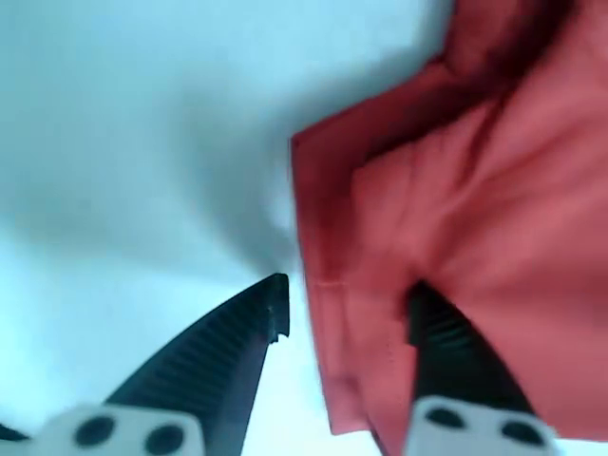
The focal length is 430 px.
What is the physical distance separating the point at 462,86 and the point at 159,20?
0.063 metres

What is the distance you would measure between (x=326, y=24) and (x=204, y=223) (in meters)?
0.054

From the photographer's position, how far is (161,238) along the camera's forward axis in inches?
4.31

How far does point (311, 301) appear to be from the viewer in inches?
4.65

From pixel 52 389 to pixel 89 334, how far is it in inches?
1.28

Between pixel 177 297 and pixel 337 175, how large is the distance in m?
0.056

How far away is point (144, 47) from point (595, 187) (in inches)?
4.12

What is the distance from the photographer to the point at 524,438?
0.239 feet

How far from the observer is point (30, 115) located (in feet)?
0.312

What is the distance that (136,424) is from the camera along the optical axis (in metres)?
0.072

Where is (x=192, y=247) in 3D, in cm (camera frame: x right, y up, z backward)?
(-3.1, -0.5, -11.0)

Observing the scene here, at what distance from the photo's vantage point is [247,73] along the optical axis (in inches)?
3.45

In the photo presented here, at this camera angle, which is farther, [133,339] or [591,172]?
[133,339]

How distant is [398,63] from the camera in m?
0.085

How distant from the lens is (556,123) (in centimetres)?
9.4

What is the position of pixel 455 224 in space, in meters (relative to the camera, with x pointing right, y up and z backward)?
(0.036, 0.001, -0.110)

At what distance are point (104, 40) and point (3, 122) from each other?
1.29 inches

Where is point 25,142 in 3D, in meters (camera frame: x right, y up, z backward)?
(-0.066, 0.020, -0.098)

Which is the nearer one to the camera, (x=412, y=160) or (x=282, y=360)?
(x=412, y=160)

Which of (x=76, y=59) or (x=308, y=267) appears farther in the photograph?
(x=308, y=267)

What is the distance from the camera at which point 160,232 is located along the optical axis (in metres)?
0.108
